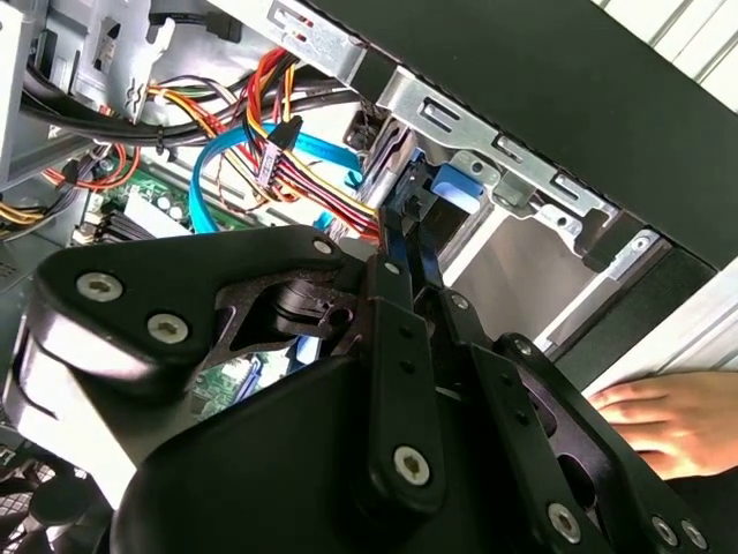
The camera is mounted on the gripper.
- the disk at pixel column 444, row 191 z-depth: 0.147 m
- the spot at pixel column 329, row 447 distance from viewpoint: 0.071 m
- camera-nearest of the spot at pixel column 420, row 204 and the spot at pixel column 19, row 299: The spot at pixel column 420, row 204
- the spot at pixel column 467, row 30 distance from viewpoint: 0.114 m
